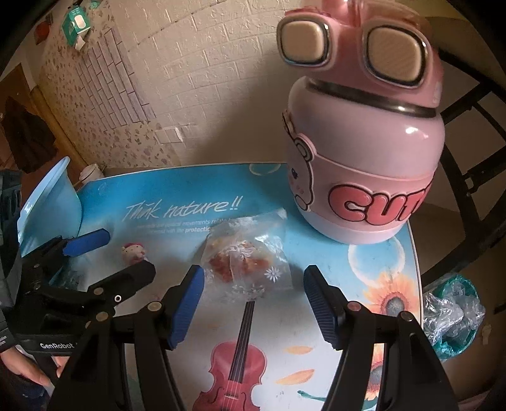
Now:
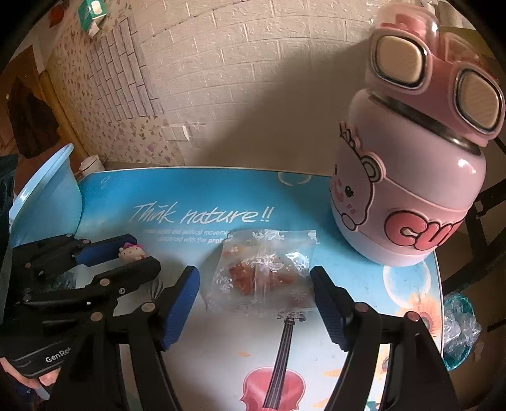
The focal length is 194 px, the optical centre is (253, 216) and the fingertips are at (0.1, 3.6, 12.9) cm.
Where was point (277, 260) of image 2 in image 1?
[249, 244]
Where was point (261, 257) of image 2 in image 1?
[233, 244]
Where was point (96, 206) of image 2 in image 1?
[95, 211]
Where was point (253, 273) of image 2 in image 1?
[229, 261]
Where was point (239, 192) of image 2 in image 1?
[213, 185]
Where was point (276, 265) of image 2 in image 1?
[248, 250]
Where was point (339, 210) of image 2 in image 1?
[293, 192]
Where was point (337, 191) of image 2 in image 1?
[289, 175]
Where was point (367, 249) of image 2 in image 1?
[325, 228]
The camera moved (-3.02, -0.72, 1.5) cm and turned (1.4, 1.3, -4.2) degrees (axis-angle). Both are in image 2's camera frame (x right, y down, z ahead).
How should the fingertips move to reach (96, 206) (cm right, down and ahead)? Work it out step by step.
Match in image 1: (95, 211)
Lens distortion: too large to triangulate
Depth ~ 21.0 cm
Right of the camera ~ -22.5 cm
Down from the camera ~ -1.5 cm
From the fingertips = (right, down, depth) - fingertips = (-22.5, -1.5, 21.0) - (0.1, 3.6, 12.9) = (-22.6, -5.1, 8.1) cm
Between the fingers? no
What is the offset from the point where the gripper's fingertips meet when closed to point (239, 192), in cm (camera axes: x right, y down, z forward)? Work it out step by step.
Match in image 1: (213, 185)
Lens distortion: small
Corrected for the turn = (213, 185) rotated by (-1.4, -1.3, 4.2) degrees = (211, 187)
Parallax in x = 211 - 239 = -28 px
Pixels from centre = 211 - 253 = -42 px
Depth = (focal length * move right - pixels from centre * move ahead) / parallax = (194 * (-3.02) - (-42) * 1.5) / (-28) = (-585.88 - (-63)) / (-28) = -522.88 / (-28) = 18.7 cm
Right of the camera = (x - centre x) * depth / focal length = (239 - 253) * 18.7 / 194 = -1.3 cm
Down from the camera = (y - centre y) * depth / focal length = (192 - 216) * 18.7 / 194 = -2.3 cm
From the fingertips = (right, down, depth) - fingertips = (-1.3, -2.3, 18.7) - (0.1, 3.6, 12.9) = (-1.4, -5.9, 5.8) cm
Between the fingers? no
